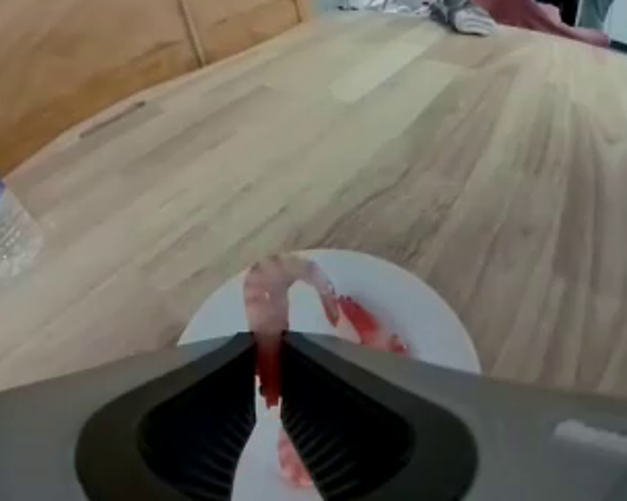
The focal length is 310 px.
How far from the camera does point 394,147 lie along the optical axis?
11.13 inches

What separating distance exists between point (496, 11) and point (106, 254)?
1647 millimetres

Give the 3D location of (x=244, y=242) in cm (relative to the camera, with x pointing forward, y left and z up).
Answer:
(22.8, 5.1, 0.5)

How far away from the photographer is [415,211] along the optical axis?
231 millimetres

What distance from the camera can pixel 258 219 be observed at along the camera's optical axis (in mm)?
240

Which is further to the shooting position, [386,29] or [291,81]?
[386,29]

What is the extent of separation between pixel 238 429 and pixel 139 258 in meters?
0.172

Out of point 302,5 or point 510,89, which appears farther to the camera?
point 302,5

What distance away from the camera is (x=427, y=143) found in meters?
0.282

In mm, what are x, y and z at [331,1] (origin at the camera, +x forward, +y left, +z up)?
(1073, -104, 1061)

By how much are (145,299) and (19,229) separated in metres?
0.157

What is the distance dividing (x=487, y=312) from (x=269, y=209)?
0.557 ft

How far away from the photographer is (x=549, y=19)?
90.9cm

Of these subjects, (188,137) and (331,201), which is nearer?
(331,201)

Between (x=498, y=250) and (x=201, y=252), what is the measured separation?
0.688 feet

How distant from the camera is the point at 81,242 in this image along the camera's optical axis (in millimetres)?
239

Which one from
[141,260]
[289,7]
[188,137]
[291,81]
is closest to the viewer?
[141,260]

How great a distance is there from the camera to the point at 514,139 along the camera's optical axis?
10.85 inches

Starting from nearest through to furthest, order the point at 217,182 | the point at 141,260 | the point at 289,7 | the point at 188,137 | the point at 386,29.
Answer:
the point at 141,260, the point at 217,182, the point at 188,137, the point at 386,29, the point at 289,7

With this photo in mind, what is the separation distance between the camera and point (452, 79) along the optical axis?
1.213ft

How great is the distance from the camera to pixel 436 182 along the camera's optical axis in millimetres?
249

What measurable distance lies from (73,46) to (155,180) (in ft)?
1.109

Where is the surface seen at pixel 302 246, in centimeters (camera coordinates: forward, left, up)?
(22.1, 0.8, 0.3)
